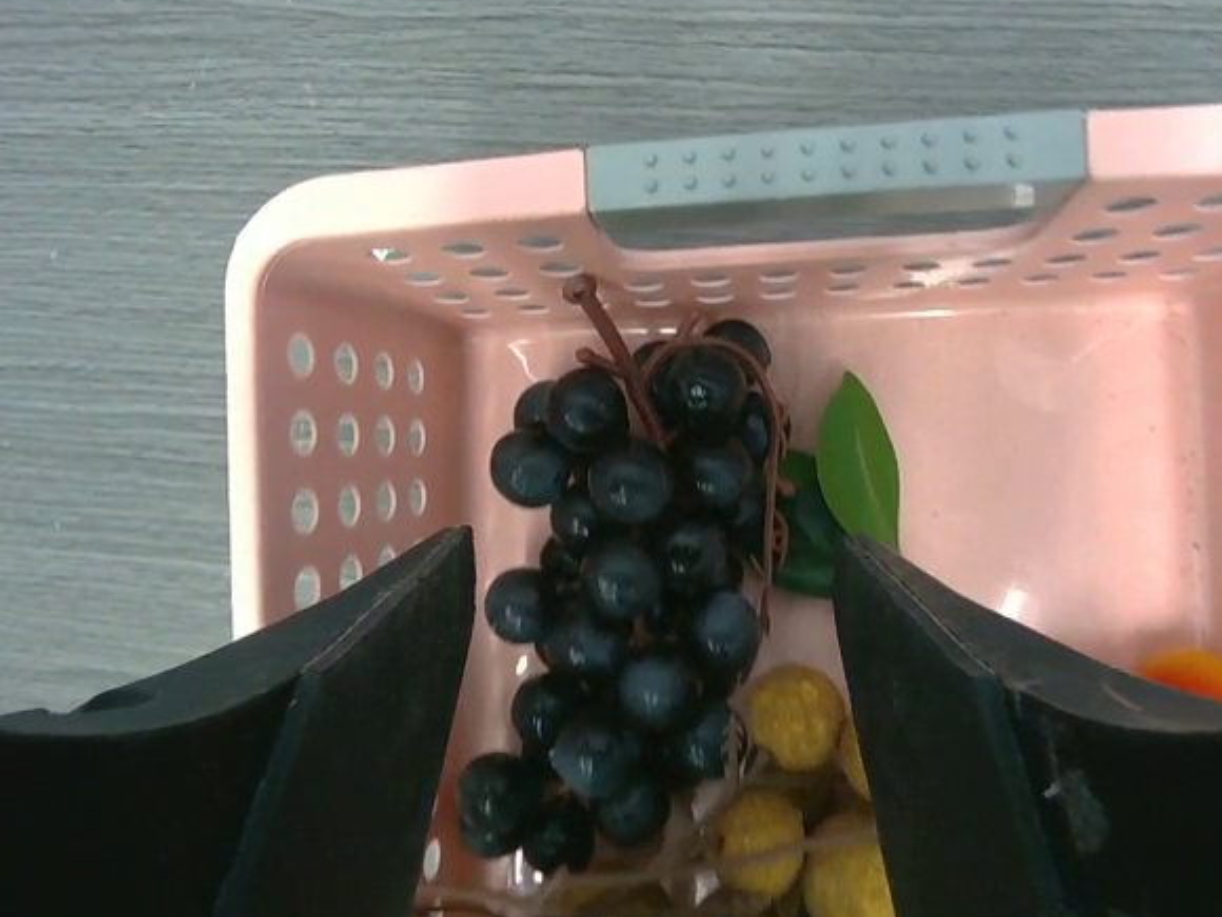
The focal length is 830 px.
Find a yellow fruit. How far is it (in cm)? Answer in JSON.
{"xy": [793, 698], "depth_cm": 17.1}
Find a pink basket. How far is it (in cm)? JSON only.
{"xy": [1107, 376], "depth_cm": 20.1}
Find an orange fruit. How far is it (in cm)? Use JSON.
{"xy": [1195, 671], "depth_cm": 18.6}
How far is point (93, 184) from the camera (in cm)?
23.6
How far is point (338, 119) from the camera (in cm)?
22.8
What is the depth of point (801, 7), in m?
0.212
